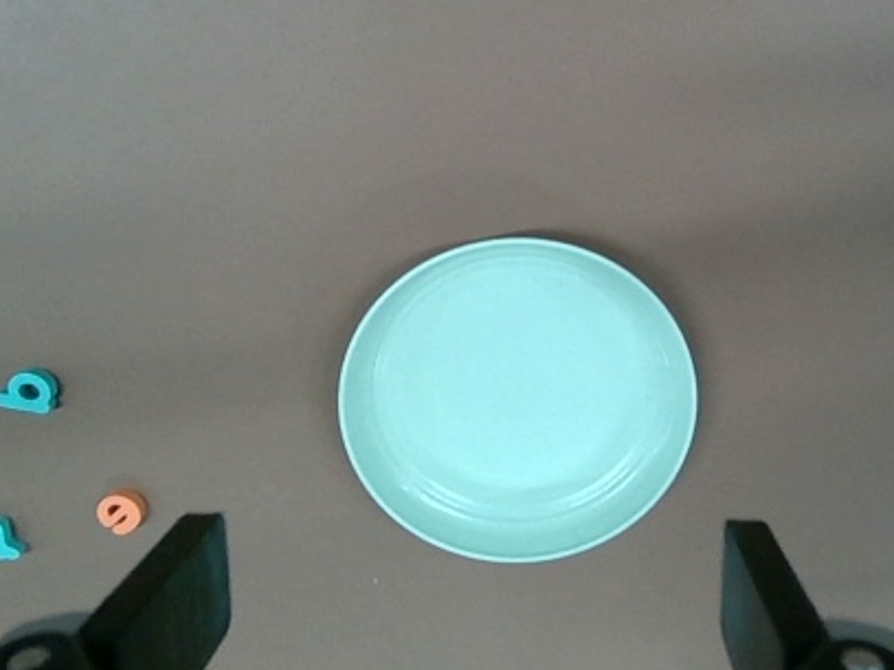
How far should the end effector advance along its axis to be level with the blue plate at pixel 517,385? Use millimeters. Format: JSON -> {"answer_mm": 322}
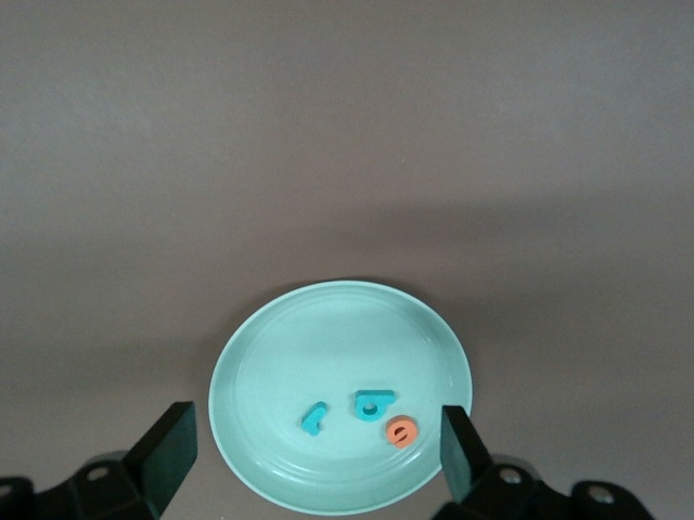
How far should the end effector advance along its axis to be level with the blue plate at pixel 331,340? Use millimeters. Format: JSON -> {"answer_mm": 161}
